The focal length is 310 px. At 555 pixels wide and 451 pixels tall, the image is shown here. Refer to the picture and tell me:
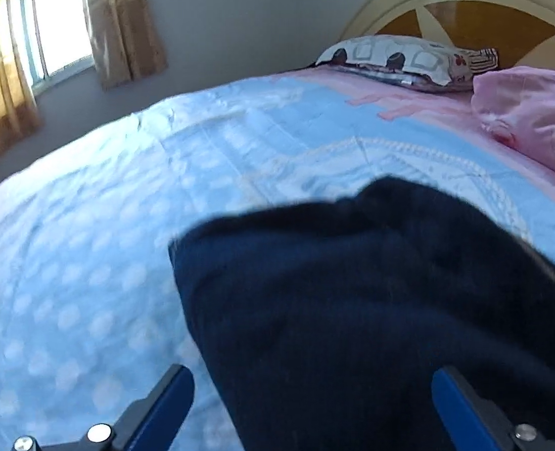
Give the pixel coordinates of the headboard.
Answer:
(497, 3)

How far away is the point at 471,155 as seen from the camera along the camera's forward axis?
42.3cm

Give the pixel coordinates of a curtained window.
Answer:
[42, 54]

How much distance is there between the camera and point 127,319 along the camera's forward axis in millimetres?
250

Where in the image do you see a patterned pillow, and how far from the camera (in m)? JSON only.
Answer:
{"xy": [406, 59], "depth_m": 0.796}

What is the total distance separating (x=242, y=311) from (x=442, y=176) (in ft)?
1.137

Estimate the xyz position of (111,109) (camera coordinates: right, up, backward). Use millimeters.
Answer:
(-1026, 755, -1640)

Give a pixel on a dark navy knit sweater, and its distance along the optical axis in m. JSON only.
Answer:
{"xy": [370, 342], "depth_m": 0.127}

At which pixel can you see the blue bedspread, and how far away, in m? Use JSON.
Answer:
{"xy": [92, 266], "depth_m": 0.321}

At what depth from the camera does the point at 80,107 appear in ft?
5.030

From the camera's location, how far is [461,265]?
0.164m

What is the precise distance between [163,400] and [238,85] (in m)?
1.148

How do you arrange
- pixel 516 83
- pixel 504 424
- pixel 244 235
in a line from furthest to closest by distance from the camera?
pixel 516 83 → pixel 244 235 → pixel 504 424

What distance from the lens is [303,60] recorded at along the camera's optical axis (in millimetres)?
2023

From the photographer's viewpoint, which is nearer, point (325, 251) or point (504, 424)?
point (504, 424)

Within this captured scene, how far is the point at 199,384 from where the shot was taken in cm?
19.7

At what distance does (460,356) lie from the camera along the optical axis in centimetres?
11.4

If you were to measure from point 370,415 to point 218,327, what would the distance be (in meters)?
0.090

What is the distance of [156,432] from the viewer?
2.78 inches

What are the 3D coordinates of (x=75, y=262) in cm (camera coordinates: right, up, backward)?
(-26.0, -3.4, -33.6)

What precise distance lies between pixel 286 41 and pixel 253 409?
7.415ft

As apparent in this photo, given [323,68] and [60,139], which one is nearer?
[323,68]
